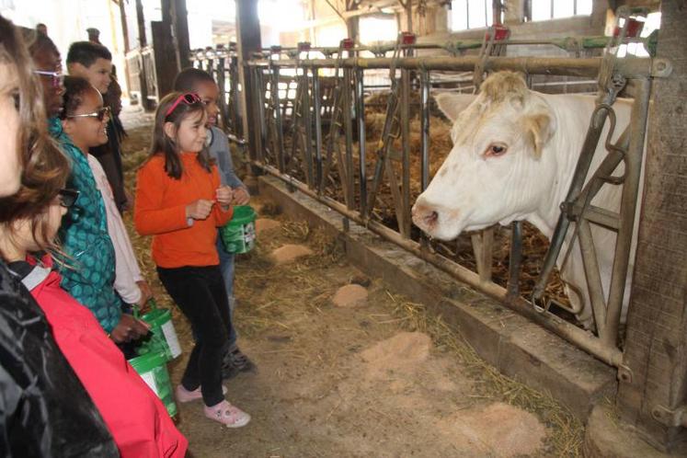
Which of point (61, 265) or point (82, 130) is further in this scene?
point (82, 130)

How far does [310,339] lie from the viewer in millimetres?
3293

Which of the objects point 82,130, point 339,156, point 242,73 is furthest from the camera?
point 242,73

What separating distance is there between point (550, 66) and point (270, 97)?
425cm

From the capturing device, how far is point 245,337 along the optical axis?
3.37m

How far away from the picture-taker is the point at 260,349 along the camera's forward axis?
322cm

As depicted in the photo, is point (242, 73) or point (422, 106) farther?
point (242, 73)

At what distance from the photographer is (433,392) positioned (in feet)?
8.71

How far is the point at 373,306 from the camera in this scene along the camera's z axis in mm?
3629

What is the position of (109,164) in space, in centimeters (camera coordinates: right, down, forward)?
(-151, -42, 339)

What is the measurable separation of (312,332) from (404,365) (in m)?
0.73

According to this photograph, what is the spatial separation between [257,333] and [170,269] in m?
1.20

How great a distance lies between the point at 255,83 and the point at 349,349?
14.0 feet

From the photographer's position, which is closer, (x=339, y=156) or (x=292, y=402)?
(x=292, y=402)

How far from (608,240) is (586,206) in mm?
356

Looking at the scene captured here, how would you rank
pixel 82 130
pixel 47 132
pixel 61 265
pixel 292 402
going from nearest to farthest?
1. pixel 47 132
2. pixel 61 265
3. pixel 82 130
4. pixel 292 402

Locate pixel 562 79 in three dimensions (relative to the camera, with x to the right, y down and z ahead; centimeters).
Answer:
(495, -338, 1188)

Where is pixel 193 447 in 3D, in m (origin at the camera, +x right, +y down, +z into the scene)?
(-0.68, 0.99, 2.38)

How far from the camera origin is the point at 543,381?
7.93 feet

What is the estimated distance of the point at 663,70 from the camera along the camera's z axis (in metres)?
1.56

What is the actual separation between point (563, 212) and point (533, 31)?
1487cm

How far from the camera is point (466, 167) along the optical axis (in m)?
2.19

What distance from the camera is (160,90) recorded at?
1129 centimetres
